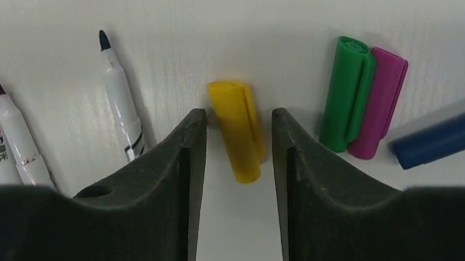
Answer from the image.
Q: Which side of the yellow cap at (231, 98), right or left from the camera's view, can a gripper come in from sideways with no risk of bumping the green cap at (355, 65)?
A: Left.
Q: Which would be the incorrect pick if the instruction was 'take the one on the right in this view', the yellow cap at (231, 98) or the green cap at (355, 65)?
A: The yellow cap.
